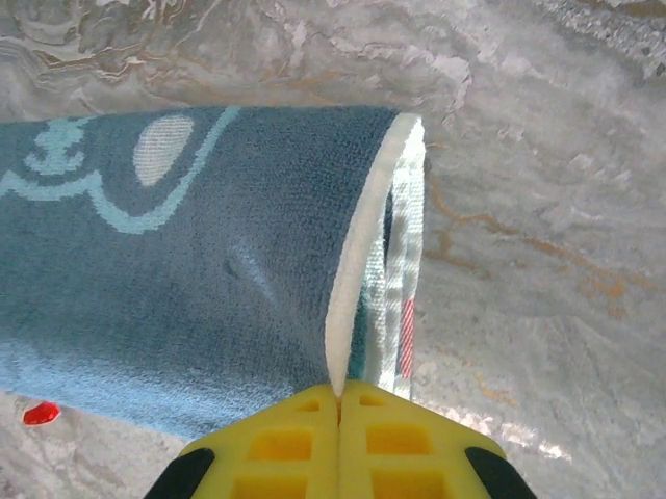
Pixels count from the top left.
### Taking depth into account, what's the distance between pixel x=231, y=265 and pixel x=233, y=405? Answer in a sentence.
The 3D distance between pixel x=231, y=265 and pixel x=233, y=405 comes to 3.8 centimetres.

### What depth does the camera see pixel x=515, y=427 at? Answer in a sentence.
Along the camera's viewing axis, pixel x=515, y=427 is 13.2 centimetres out.

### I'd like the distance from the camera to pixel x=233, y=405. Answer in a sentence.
The camera's distance to pixel x=233, y=405 comes out to 10.6 centimetres.

